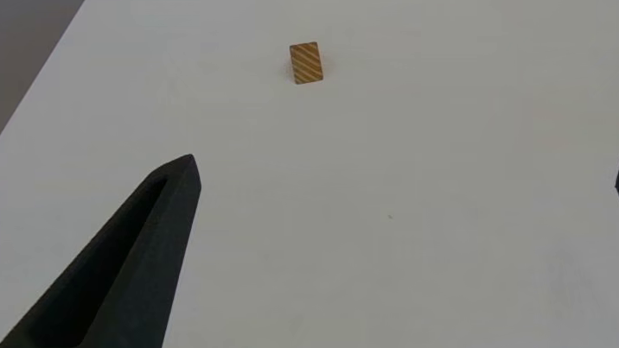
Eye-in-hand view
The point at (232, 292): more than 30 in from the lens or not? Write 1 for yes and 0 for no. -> 0
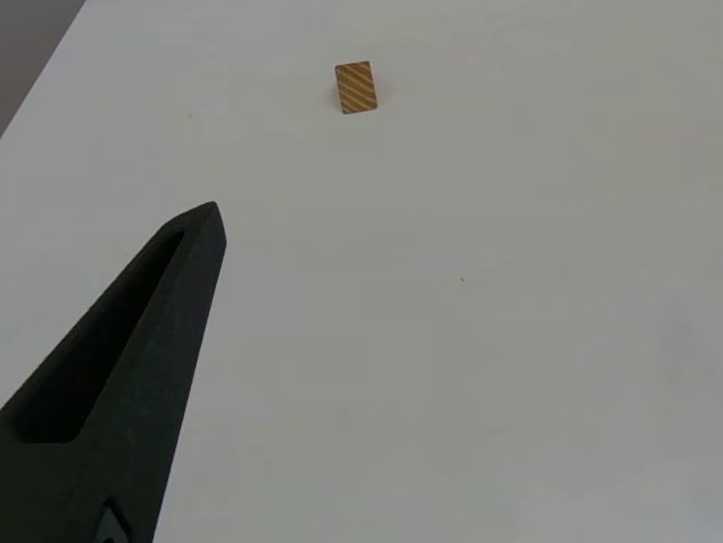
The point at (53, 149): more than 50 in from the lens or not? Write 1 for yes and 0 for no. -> 0
